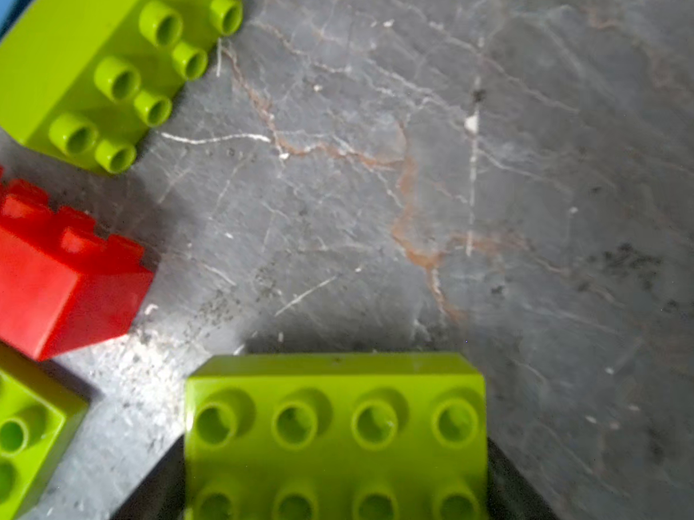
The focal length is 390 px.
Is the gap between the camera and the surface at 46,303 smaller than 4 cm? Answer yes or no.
No
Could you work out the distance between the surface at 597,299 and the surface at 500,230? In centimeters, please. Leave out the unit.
3.1
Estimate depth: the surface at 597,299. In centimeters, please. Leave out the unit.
10.9
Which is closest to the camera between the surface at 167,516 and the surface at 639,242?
surface at 167,516
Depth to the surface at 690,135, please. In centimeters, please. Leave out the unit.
10.9
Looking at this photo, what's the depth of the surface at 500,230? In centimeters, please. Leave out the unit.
11.0
